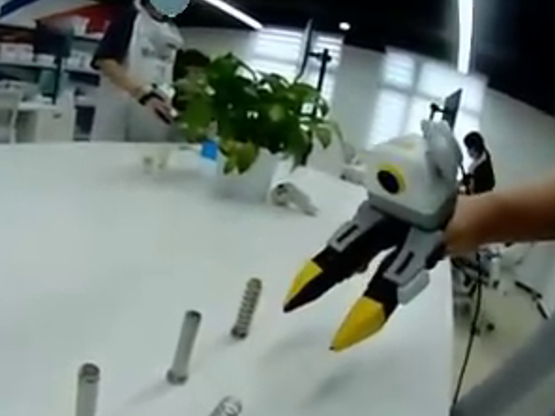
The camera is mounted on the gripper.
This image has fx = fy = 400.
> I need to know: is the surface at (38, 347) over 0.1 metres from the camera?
Yes
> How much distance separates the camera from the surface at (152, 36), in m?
~1.436 metres
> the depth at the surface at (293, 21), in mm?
~5151 millimetres
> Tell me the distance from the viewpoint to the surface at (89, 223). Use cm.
~52.1 centimetres
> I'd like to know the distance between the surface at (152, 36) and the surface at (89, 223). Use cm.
~117.9 centimetres
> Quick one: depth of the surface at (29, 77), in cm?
~387.0 centimetres
